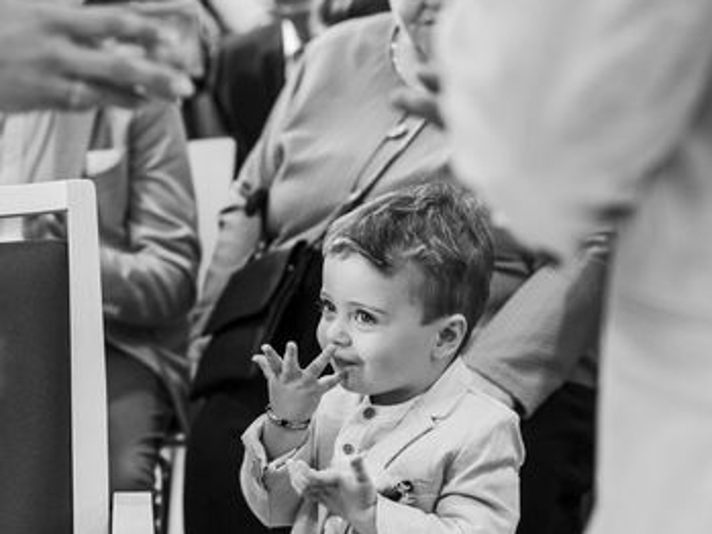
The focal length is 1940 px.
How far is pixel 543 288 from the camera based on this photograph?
278 centimetres

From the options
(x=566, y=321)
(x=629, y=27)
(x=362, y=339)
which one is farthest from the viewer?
(x=566, y=321)

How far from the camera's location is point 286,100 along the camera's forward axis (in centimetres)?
315

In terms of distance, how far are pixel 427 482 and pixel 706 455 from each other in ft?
3.57

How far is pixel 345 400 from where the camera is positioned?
7.63 feet

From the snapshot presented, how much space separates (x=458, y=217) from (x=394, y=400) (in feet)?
0.79

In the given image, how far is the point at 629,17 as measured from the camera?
3.54ft

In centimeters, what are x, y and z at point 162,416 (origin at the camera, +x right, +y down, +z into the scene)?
(-33, 26, 329)

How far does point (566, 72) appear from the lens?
1100mm

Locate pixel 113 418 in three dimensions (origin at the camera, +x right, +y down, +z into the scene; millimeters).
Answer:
(-406, 254, 3238)

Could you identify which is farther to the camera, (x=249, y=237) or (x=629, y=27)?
(x=249, y=237)

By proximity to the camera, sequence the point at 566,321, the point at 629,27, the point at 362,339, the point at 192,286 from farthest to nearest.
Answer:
the point at 192,286 → the point at 566,321 → the point at 362,339 → the point at 629,27

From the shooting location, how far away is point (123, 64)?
1.39 meters

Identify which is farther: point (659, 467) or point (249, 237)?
point (249, 237)

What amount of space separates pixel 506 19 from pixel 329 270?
1.19m

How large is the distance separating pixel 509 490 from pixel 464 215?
0.36 metres

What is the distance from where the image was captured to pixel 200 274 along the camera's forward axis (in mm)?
3712

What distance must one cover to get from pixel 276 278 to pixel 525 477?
48 centimetres

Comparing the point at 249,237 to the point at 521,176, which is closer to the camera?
the point at 521,176

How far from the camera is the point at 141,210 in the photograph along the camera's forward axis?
3.34 m

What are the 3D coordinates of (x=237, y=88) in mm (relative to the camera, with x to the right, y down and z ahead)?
(-251, -378, 4115)

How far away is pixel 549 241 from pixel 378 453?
1.07 meters

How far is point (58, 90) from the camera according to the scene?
1.40 metres
